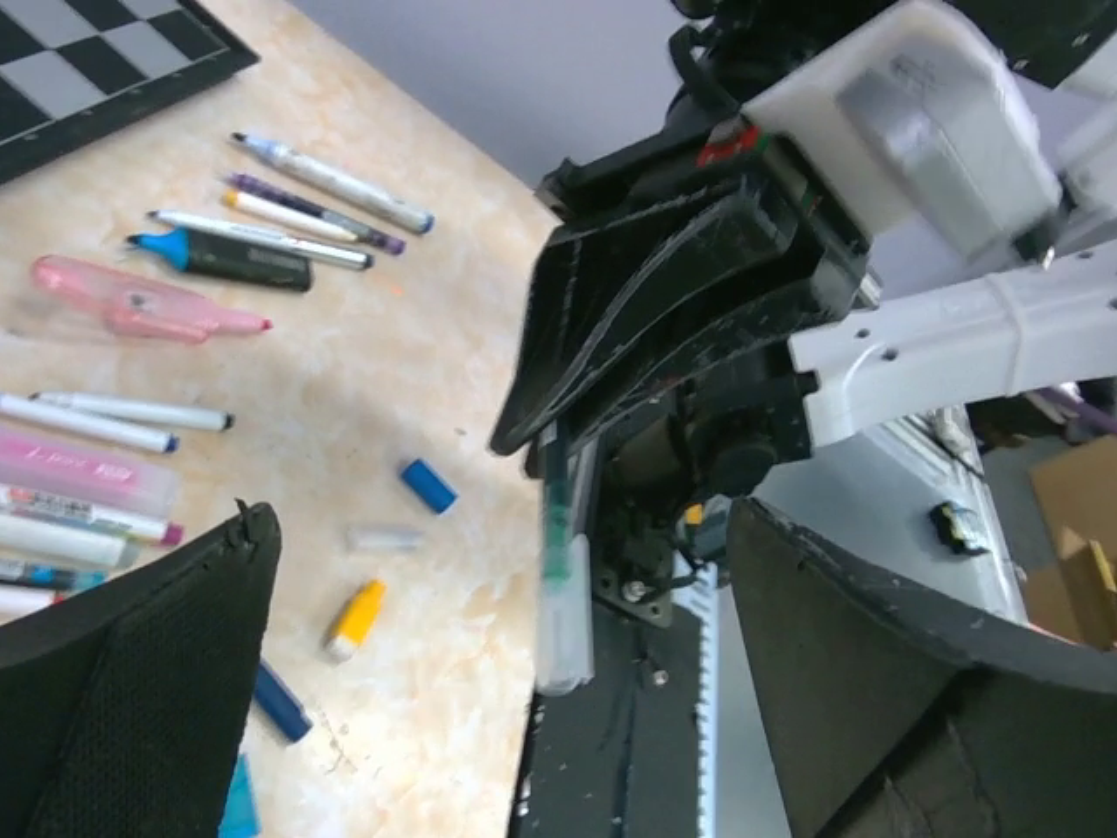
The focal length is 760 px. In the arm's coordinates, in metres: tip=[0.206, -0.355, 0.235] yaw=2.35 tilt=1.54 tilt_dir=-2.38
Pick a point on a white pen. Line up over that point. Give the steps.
White pen: pixel (91, 426)
Going straight down, the gripper lands at: (202, 759)
Gap right in the image ≈ -0.081 m
Gap up in the image ≈ 0.123 m
Image right, in the arm's axes = (cos(yaw), sin(yaw)) = (cos(2.35), sin(2.35)) = (-0.703, 0.711)
Image up, in the arm's axes = (-sin(yaw), cos(yaw)) = (-0.711, -0.703)
Move = gap right × image right + gap up × image up = -0.081 × (-0.703, 0.711) + 0.123 × (-0.711, -0.703) = (-0.031, -0.144) m
New position = tip + move = (0.206, -0.355) + (-0.031, -0.144) = (0.175, -0.499) m
Length of the move = √((-0.031)² + (-0.144)²) = 0.147 m
Lined up already (within 0.02 m)? 0.147 ≥ 0.02, so no
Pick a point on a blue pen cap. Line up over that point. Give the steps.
Blue pen cap: pixel (426, 484)
Going straight down, the gripper lands at: (202, 759)
Gap right in the image ≈ 0.082 m
Gap up in the image ≈ 0.151 m
Image right, in the arm's axes = (cos(yaw), sin(yaw)) = (cos(2.35), sin(2.35)) = (-0.703, 0.711)
Image up, in the arm's axes = (-sin(yaw), cos(yaw)) = (-0.711, -0.703)
Move = gap right × image right + gap up × image up = 0.082 × (-0.703, 0.711) + 0.151 × (-0.711, -0.703) = (-0.165, -0.048) m
New position = tip + move = (0.206, -0.355) + (-0.165, -0.048) = (0.041, -0.403) m
Length of the move = √((-0.165)² + (-0.048)²) = 0.172 m
Lined up already (within 0.02 m)? 0.172 ≥ 0.02, so no
